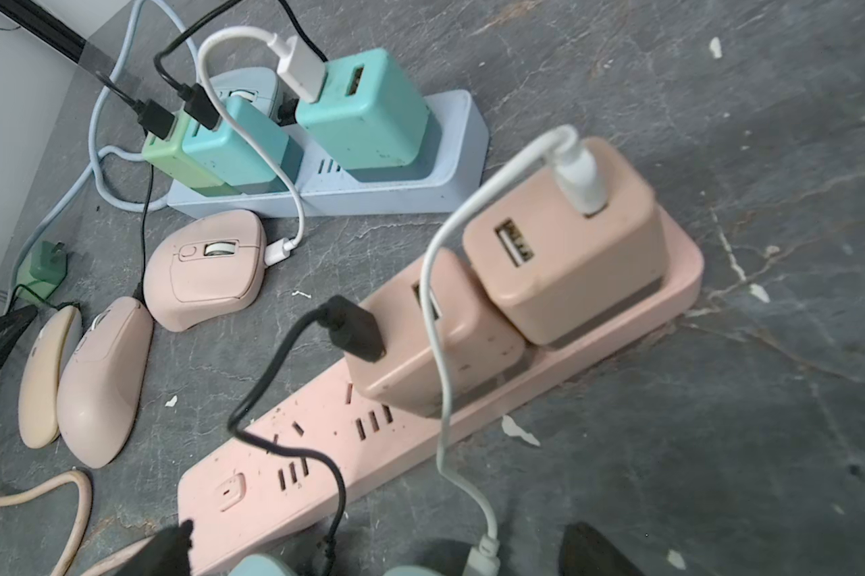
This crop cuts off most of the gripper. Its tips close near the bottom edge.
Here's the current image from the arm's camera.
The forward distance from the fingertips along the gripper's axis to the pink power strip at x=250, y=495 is 7.2 centimetres.
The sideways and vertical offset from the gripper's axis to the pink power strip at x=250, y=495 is 5.5 centimetres left and 7.0 centimetres down.
